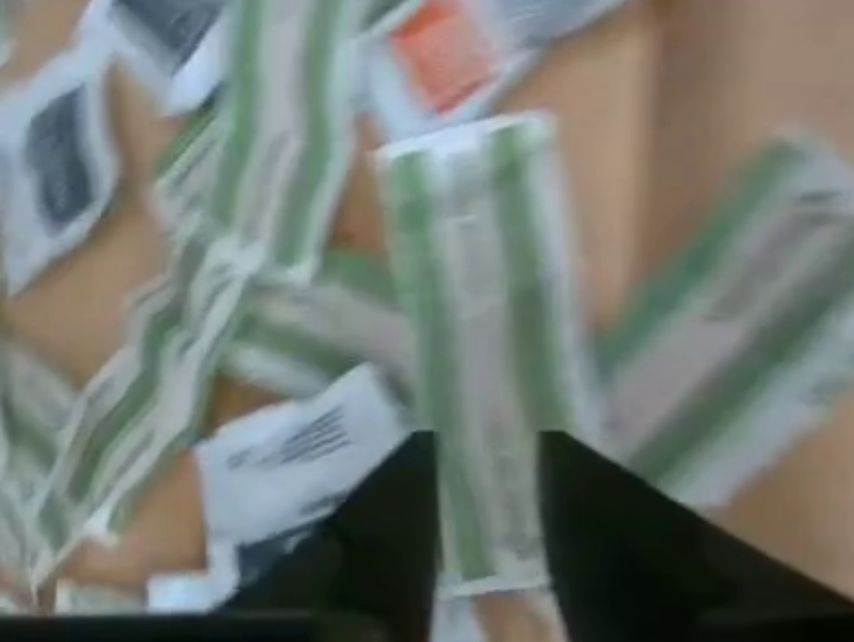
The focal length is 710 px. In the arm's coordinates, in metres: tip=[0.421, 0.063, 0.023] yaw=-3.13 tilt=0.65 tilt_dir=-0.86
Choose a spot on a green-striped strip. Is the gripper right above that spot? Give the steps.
Green-striped strip: pixel (478, 316)
Where the gripper would land: (542, 450)
Offset right in the picture: about -0.012 m
Offset up in the picture: about 0.025 m
Picture right, in the arm's axes = (cos(yaw), sin(yaw)) = (cos(-3.13), sin(-3.13)) = (-1.000, -0.012)
Picture up, in the arm's axes = (-sin(yaw), cos(yaw)) = (0.012, -1.000)
Move = offset right * picture right + offset up * picture up = -0.012 * (-1.000, -0.012) + 0.025 * (0.012, -1.000) = (0.012, -0.025) m
New position = tip + move = (0.421, 0.063) + (0.012, -0.025) = (0.433, 0.038) m
Distance to move = sqrt(0.012^2 + (-0.025)^2) = 0.028 m
Lined up (within 0.02 m)? 0.028 >= 0.02, so no
